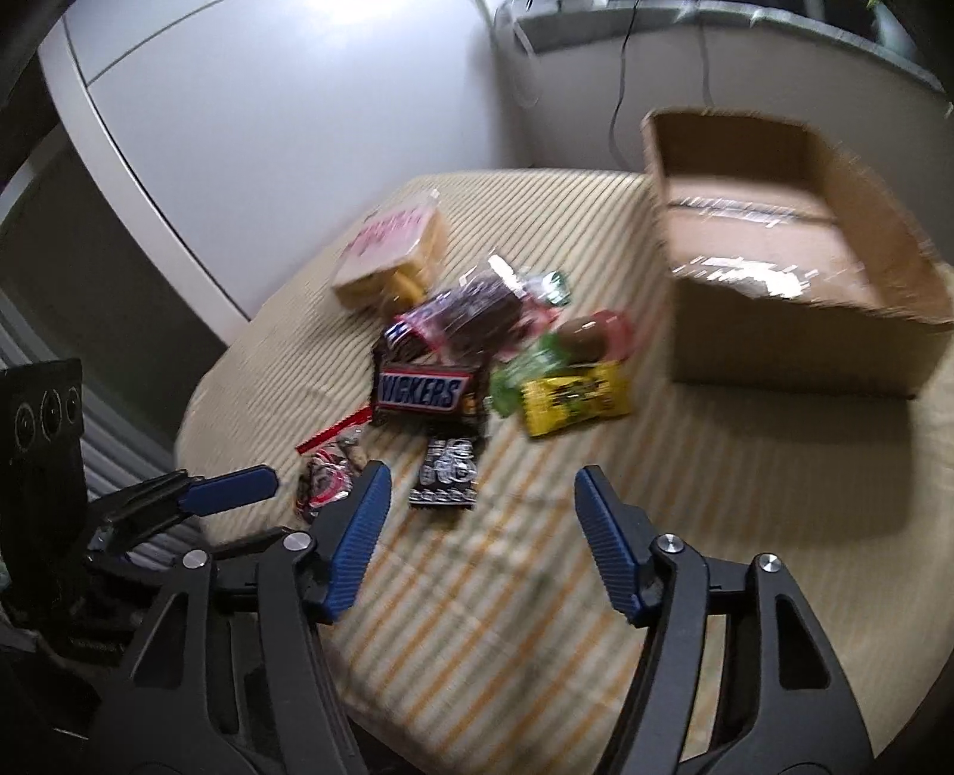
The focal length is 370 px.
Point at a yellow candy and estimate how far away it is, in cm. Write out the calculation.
Pixel: (594, 391)
Opposite edges: (524, 410), (628, 384)
Size in the image = sqrt((628 - 524)**2 + (410 - 384)**2) = 107 px
Physical size ~ 5.0 cm
Depth = focal length * physical size / size in the image = 370 * 5.0 / 107 = 17.3 cm
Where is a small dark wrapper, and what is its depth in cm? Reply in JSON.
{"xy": [445, 483], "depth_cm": 15.3}
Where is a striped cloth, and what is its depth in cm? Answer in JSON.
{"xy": [482, 650], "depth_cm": 11.3}
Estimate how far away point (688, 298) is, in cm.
11.9
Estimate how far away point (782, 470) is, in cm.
11.2
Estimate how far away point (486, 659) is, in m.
0.110
